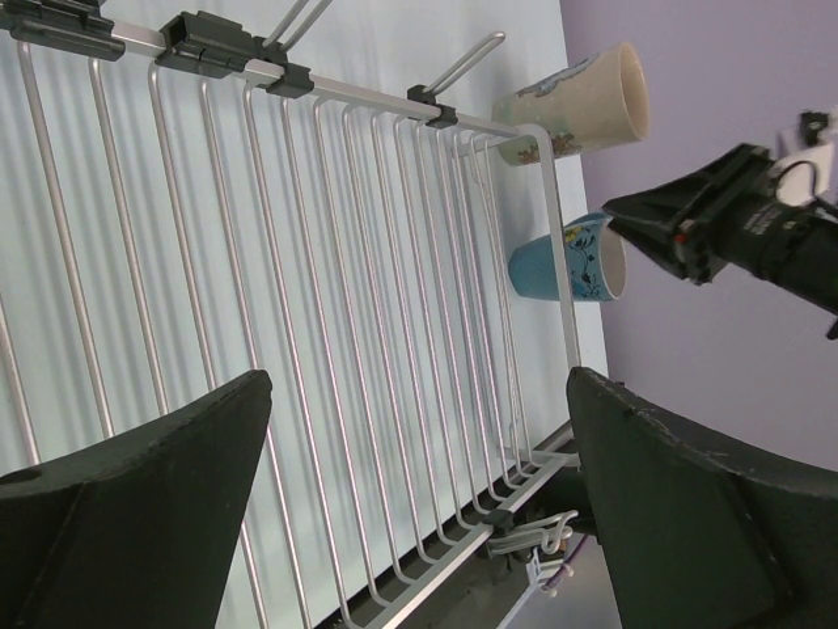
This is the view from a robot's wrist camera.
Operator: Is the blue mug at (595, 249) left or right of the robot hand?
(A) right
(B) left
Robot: A
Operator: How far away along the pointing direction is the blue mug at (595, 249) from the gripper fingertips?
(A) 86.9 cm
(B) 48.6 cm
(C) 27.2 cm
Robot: C
